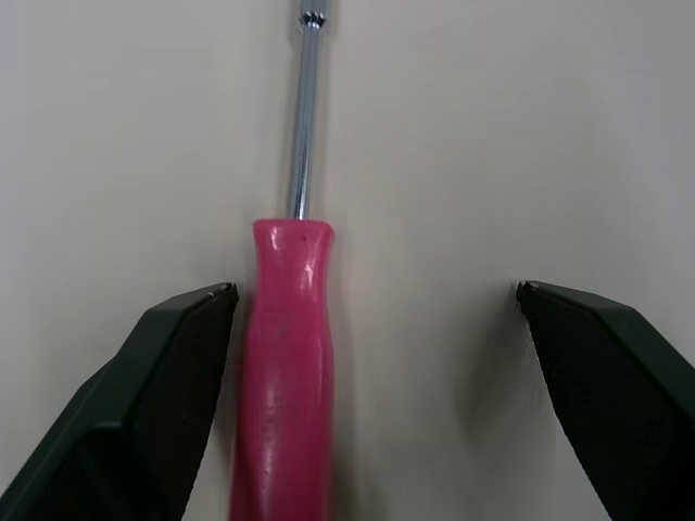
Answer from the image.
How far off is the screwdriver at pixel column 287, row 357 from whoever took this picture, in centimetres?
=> 8.7 centimetres
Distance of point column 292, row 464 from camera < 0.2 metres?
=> Yes
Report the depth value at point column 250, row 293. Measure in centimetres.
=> 10.5 centimetres
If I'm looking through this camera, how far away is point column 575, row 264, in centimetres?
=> 10.4 centimetres
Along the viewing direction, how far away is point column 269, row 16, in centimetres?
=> 11.8 centimetres
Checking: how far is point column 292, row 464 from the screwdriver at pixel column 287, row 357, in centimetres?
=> 2.0 centimetres
